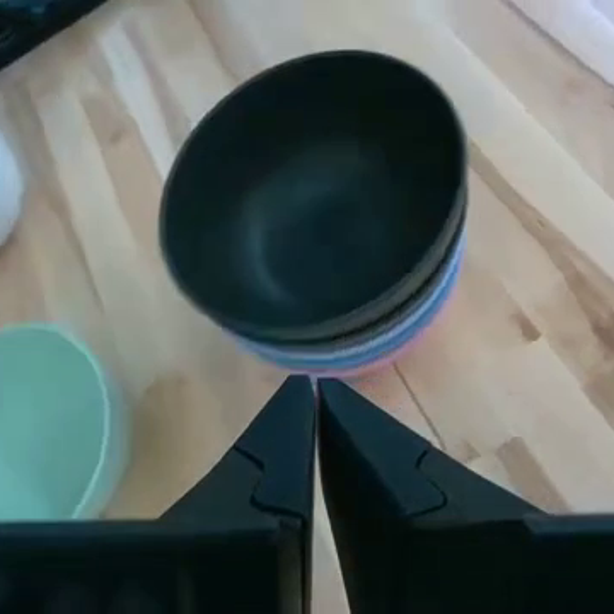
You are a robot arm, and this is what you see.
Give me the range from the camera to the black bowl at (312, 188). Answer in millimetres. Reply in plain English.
The estimated depth of the black bowl at (312, 188) from the camera is 311 millimetres.
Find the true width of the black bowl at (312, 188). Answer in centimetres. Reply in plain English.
The estimated width of the black bowl at (312, 188) is 15.5 centimetres.
